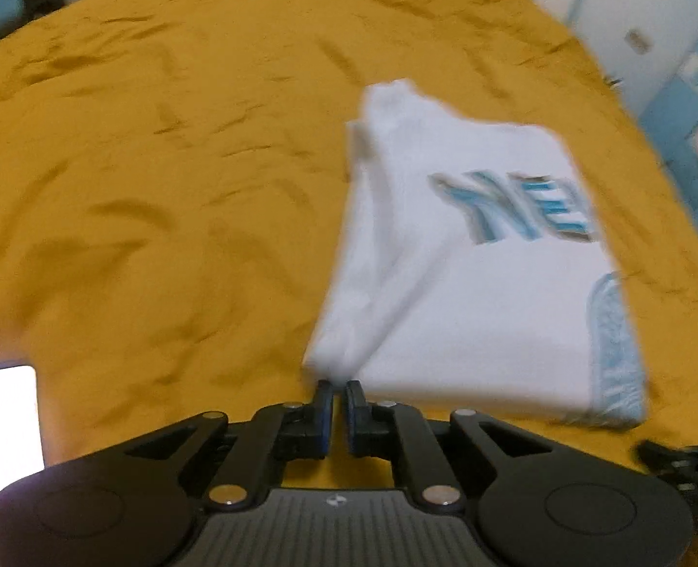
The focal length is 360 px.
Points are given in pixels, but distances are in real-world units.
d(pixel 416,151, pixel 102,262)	9.3 inches
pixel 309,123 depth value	12.0 inches
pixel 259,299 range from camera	7.5 inches
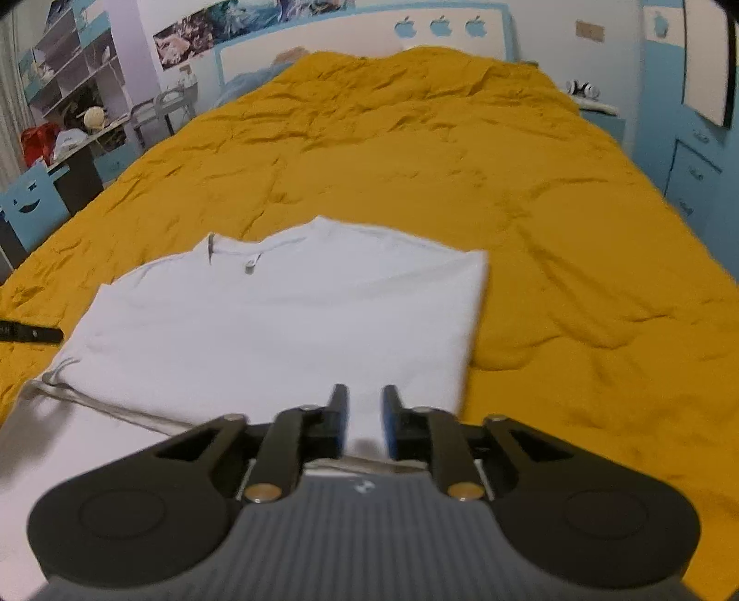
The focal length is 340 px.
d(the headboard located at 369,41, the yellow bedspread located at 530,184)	59.2 inches
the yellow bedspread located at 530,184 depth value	16.5 inches
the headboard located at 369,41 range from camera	52.8 inches
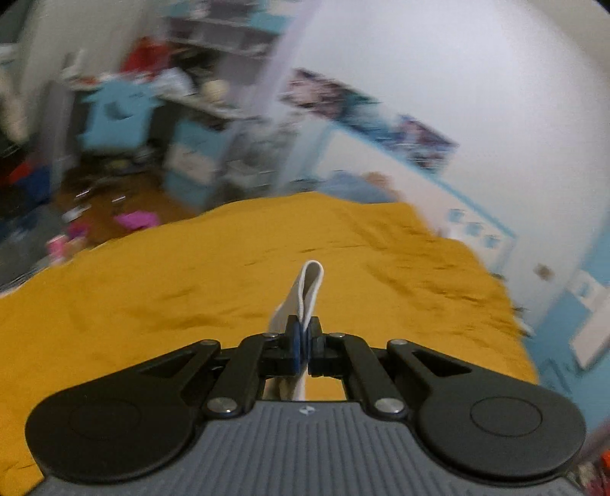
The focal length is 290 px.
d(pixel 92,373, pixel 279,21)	86.1 inches
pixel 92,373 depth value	11.2 inches
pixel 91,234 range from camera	50.5 inches
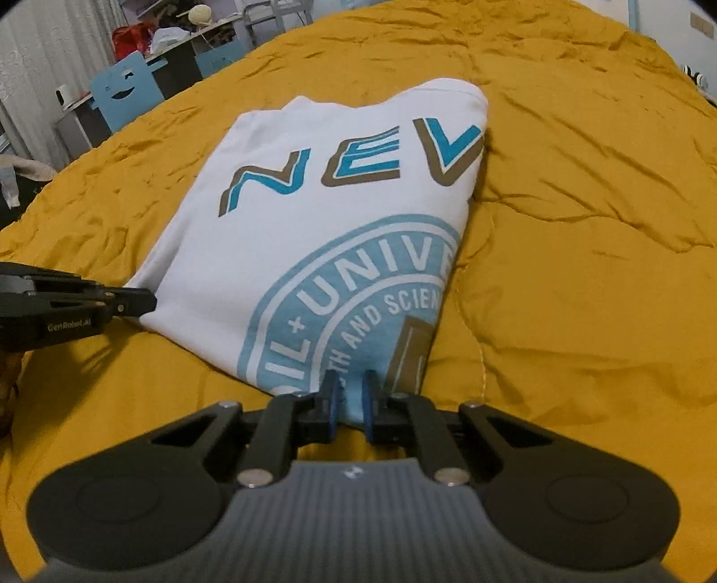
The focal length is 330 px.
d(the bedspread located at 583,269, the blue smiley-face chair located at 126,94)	87.8 inches
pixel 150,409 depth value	6.3 inches
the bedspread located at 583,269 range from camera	6.5 inches
